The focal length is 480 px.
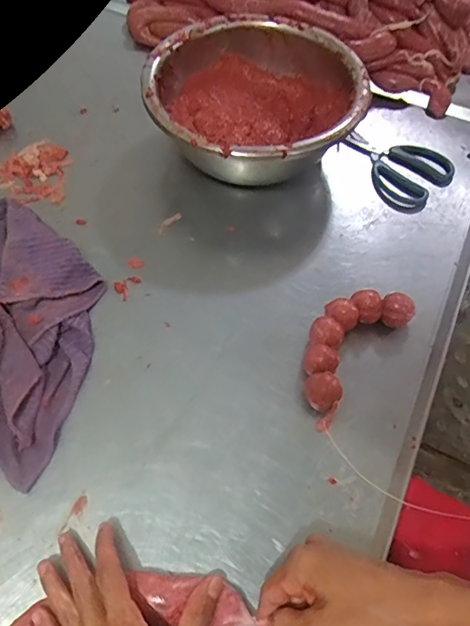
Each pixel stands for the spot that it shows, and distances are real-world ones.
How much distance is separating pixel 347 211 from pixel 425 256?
0.119 meters

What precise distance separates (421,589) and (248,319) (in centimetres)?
31.1

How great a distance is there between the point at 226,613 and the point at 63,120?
0.683m

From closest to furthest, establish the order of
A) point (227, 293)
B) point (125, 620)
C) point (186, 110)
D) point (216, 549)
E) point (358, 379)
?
1. point (125, 620)
2. point (216, 549)
3. point (358, 379)
4. point (227, 293)
5. point (186, 110)

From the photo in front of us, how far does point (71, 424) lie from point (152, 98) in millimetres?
398

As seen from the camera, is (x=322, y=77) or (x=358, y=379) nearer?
(x=358, y=379)

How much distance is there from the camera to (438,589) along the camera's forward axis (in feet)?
1.047

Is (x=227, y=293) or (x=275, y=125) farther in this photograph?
(x=275, y=125)

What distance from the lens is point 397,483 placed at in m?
0.456

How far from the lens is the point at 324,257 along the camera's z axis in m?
0.607

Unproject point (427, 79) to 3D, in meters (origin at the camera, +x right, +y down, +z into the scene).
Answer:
(0.297, -0.360, 0.734)

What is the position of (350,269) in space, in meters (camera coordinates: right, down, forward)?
(0.145, -0.054, 0.597)

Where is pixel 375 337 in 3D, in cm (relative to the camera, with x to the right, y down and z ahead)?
(16.2, 2.8, 54.8)

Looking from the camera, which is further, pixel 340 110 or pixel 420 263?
pixel 340 110

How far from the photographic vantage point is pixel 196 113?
0.652 metres

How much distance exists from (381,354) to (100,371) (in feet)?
1.025

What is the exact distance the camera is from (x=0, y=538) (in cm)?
43.1

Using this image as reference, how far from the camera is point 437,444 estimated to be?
1.305 metres

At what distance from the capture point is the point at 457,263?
23.77 inches

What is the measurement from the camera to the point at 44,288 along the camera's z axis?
1.777ft

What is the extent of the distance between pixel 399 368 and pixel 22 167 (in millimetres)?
563

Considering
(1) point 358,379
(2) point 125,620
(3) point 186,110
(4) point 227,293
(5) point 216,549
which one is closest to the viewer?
(2) point 125,620

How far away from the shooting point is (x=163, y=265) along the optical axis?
0.598 meters
